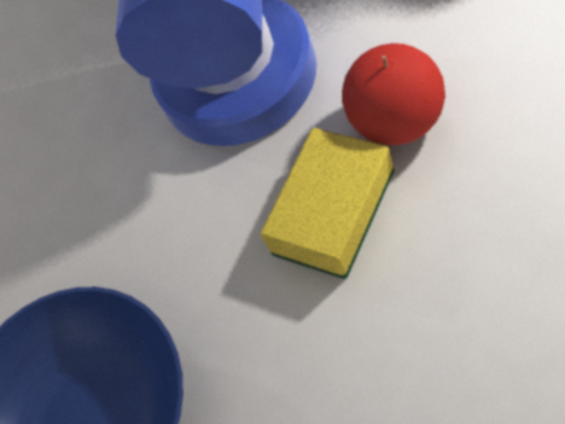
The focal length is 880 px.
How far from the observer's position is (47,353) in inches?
23.83

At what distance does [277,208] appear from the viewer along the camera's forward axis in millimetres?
593

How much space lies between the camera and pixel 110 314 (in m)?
0.59

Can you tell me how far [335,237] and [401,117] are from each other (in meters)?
0.09

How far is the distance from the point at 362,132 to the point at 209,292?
15.3 cm

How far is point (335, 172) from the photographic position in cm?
59.5

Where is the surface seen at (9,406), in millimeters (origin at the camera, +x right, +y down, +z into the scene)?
(-186, 132, 593)

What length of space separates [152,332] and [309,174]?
0.488 ft

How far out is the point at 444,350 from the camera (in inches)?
21.81

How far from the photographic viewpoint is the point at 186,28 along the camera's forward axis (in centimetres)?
56.0

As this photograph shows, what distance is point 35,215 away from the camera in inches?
26.84

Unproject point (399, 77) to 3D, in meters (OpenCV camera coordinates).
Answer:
(0.076, -0.088, 0.580)

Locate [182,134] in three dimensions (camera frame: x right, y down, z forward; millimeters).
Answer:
(-78, -60, 683)

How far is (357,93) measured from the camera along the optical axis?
59.0 centimetres

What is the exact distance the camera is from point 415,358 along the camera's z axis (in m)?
0.56
